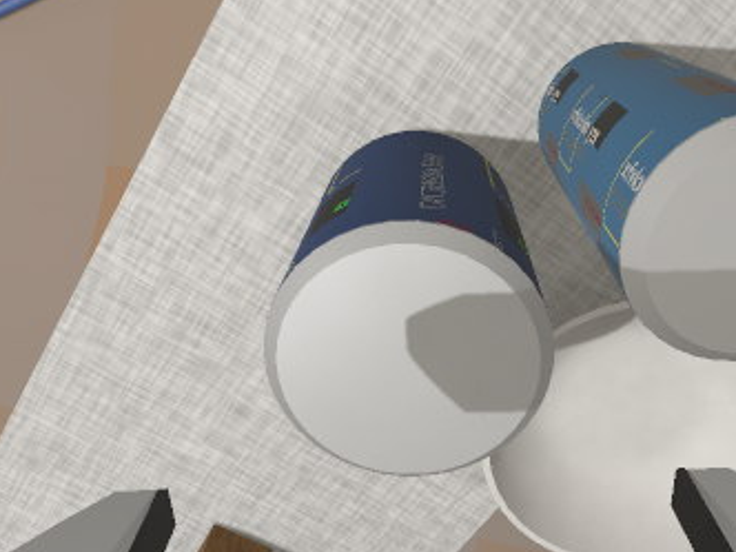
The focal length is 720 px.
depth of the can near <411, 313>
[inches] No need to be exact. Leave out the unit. 7
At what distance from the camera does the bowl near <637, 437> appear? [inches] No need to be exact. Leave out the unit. 12
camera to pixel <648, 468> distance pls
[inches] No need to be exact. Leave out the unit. 12
